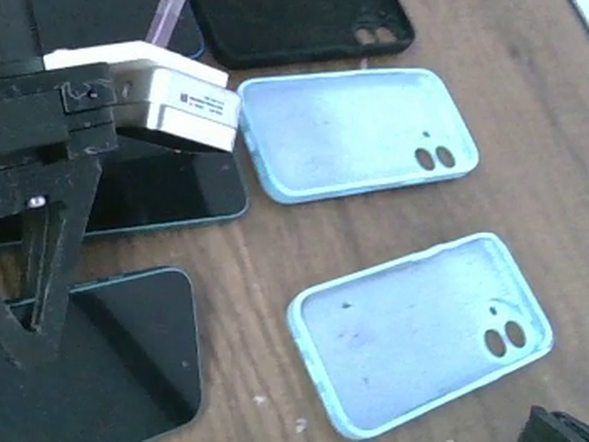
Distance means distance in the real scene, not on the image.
Measured point to point, the spot at pixel (121, 121) and the spot at pixel (276, 419) are 156 millimeters apart.
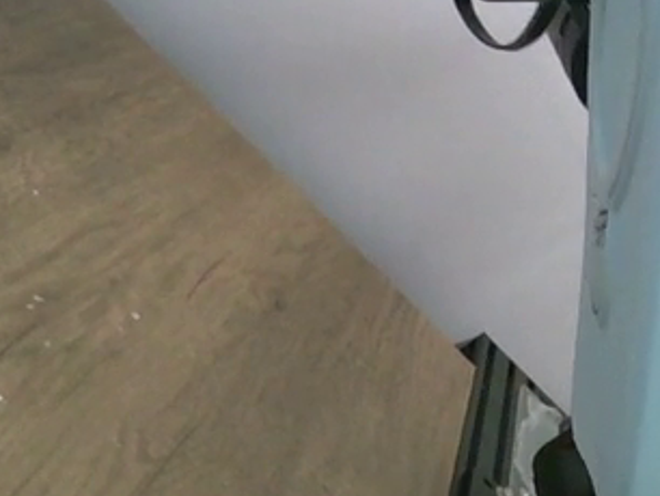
Measured point to point, the spot at pixel (553, 175) and the spot at pixel (635, 54) are 696 millimeters apart.
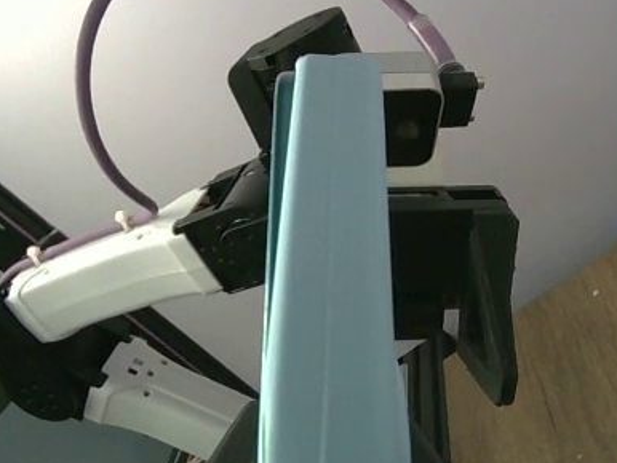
Measured point to point, the spot at pixel (347, 358) and the spot at pixel (40, 316) are 460 millimeters apart.
